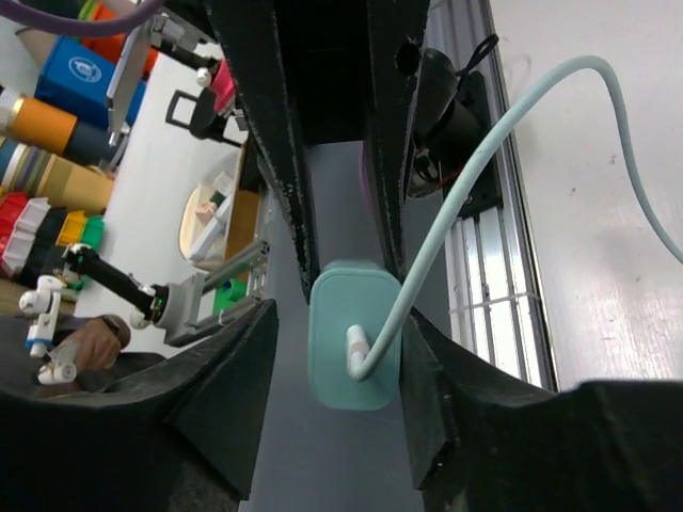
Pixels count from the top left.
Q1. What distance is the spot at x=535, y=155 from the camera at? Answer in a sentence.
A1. From the look of it, the spot at x=535, y=155 is 440 millimeters from the camera.

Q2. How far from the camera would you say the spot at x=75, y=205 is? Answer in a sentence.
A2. Relative to the camera, the spot at x=75, y=205 sits at a depth of 2082 millimeters.

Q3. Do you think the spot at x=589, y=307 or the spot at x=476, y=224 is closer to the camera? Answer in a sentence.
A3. Checking the spot at x=589, y=307 against the spot at x=476, y=224, the one with less depth is the spot at x=589, y=307.

